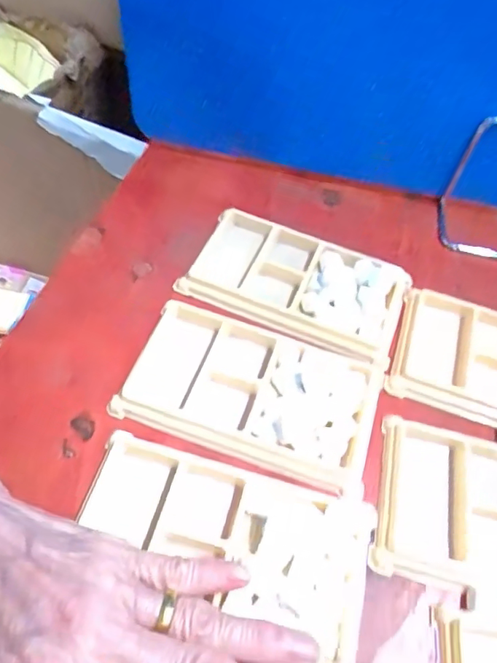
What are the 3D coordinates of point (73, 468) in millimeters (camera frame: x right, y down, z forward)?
(-88, 69, 255)

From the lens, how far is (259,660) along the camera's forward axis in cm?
18.0

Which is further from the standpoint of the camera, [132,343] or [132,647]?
[132,343]

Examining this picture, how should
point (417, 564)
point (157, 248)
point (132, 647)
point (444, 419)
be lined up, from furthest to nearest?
1. point (157, 248)
2. point (444, 419)
3. point (417, 564)
4. point (132, 647)

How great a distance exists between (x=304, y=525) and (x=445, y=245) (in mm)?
238

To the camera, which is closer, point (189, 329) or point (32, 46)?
point (189, 329)

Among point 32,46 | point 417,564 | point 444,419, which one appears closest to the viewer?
point 417,564

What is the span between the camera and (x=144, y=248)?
341 mm

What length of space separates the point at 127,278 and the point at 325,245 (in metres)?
0.134

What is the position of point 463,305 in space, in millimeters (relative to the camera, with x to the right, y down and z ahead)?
(137, -17, 324)

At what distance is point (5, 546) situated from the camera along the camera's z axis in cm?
18.0

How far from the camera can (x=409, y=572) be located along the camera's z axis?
23.7 cm

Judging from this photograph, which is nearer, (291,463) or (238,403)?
(291,463)

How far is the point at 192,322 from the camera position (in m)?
0.307

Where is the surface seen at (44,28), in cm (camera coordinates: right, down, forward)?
(-50.6, -75.0, 125.7)

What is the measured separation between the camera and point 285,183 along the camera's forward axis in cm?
39.7

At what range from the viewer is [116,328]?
0.305 m

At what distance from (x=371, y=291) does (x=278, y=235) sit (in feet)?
0.251

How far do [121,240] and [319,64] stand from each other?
165mm

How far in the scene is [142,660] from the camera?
165 millimetres

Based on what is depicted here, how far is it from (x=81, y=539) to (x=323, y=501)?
111 mm

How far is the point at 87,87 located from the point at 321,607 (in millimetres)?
1406

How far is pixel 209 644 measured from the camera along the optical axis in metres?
0.177
